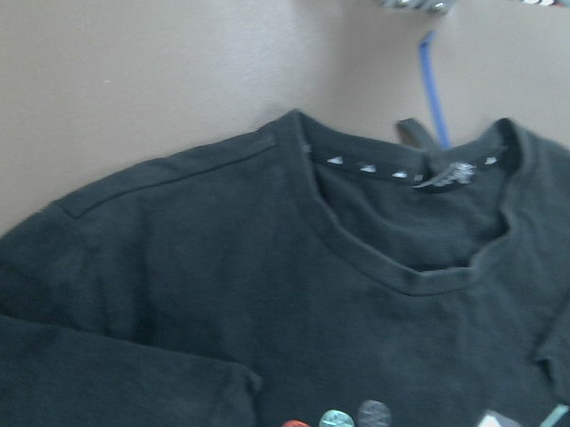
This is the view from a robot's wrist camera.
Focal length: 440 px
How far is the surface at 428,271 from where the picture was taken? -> Approximately 26.7 cm
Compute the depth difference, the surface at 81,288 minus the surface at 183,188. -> Approximately -3.8 cm
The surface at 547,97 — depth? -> Approximately 37.3 cm
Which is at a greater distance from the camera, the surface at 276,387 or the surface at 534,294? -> The surface at 534,294
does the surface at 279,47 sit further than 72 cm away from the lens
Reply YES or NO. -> NO
